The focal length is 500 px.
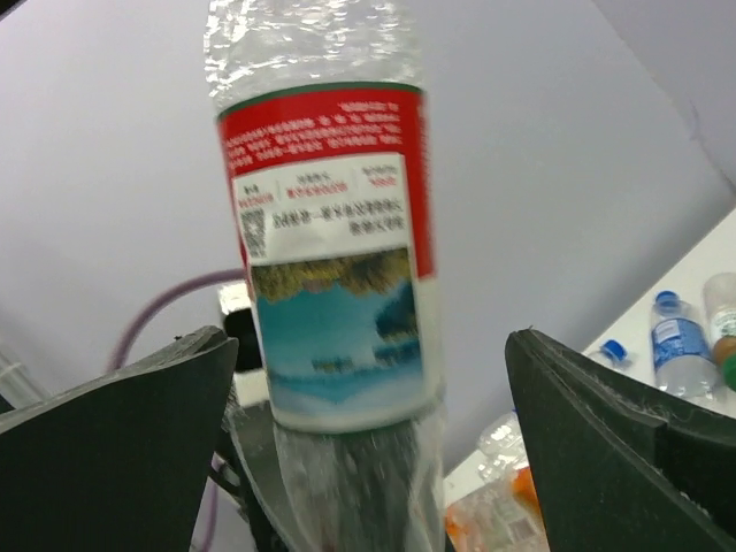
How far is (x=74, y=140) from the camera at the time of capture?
695mm

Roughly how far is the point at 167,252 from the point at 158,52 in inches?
11.05

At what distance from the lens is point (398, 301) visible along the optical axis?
12.9cm

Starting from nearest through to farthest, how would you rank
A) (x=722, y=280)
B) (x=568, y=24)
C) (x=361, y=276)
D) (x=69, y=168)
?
(x=361, y=276), (x=722, y=280), (x=69, y=168), (x=568, y=24)

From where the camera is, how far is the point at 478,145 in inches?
30.50

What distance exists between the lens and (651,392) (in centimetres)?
9.2

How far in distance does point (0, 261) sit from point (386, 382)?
2.512ft

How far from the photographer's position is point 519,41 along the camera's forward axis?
77.3 centimetres

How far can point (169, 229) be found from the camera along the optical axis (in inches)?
28.24

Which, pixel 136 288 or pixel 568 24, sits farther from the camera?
pixel 568 24

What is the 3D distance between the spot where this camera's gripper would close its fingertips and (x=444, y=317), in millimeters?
648

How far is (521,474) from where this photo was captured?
501mm

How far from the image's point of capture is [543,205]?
79.3 cm

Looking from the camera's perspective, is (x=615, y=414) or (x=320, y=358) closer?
(x=615, y=414)

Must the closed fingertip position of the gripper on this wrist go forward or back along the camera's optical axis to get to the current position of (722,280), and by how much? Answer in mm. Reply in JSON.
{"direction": "forward", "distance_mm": 430}

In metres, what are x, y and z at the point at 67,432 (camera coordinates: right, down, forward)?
(-0.044, 0.023, 0.073)

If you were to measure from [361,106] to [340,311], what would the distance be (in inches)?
2.05

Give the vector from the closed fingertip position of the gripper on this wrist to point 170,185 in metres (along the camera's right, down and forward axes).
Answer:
(-0.281, -0.146, 0.564)

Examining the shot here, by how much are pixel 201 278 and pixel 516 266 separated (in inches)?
19.02

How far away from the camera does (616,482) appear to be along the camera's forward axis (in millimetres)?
82

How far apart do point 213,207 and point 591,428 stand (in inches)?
27.37

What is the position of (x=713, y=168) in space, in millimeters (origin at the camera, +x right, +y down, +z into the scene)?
(587, -183, 825)

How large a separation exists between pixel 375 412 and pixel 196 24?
0.738 metres

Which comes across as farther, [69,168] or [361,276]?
[69,168]

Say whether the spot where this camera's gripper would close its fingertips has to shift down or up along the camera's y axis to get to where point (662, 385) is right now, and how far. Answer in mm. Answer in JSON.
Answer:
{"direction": "down", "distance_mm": 100}

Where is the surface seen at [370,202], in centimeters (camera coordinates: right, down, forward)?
(0.1, -1.9, 12.8)

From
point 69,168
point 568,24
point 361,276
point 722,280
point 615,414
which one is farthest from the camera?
point 568,24
